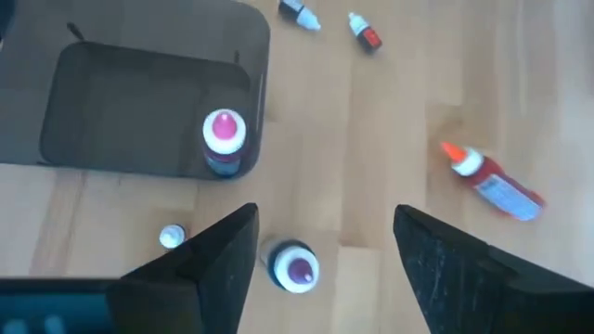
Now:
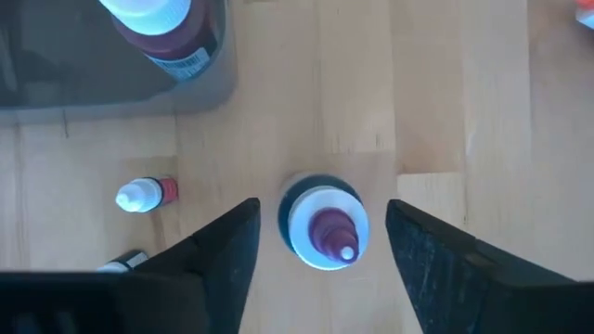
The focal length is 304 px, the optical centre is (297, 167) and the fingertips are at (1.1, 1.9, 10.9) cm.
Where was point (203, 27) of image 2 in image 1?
[246, 151]
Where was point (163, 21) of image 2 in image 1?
[229, 148]
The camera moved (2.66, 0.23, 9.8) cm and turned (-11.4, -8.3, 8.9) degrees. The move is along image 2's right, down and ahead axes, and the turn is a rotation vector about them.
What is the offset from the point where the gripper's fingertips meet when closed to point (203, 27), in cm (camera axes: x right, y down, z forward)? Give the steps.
In image 1: (246, 151)
Lens distortion: small
Corrected for the turn = (246, 151) rotated by (11.4, 8.3, -8.9) degrees = (283, 95)
Shift in x = 283 - 203 = 80 px
Pixels from centre = 283 - 297 = -14 px
Depth = (focal length * move right - pixels from centre * move ahead) / shift = (304 * 2.66 - (-14) * 9.8) / 80 = (808.64 - (-137.2)) / 80 = 945.84 / 80 = 11.8 cm
Right of the camera = (x - centre x) * depth / focal length = (203 - 297) * 11.8 / 304 = -3.6 cm
Down from the camera = (y - centre y) * depth / focal length = (27 - 167) * 11.8 / 304 = -5.4 cm
From the fingertips = (right, down, depth) - fingertips = (-3.6, -5.4, 11.8) - (1.1, 1.9, 10.9) = (-4.7, -7.3, 0.9) cm
Between the fingers? no
